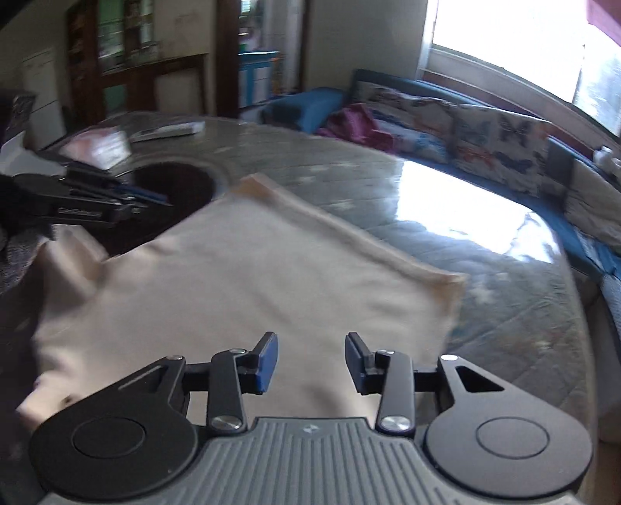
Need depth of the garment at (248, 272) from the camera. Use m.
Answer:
0.253 m
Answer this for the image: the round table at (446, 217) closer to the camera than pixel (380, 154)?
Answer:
yes
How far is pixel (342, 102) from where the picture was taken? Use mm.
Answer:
1539 mm
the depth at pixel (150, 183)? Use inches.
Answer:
14.7 in
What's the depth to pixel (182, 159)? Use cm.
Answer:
43.4 cm
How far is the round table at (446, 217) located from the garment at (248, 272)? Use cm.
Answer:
27.3 cm
